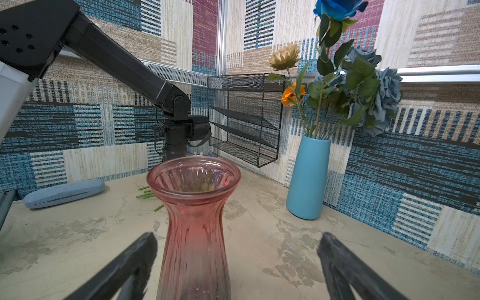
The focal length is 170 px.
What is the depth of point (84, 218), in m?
0.41
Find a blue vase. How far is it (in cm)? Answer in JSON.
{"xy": [310, 169], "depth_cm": 44.4}
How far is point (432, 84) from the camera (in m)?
0.39
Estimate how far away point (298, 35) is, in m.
0.59
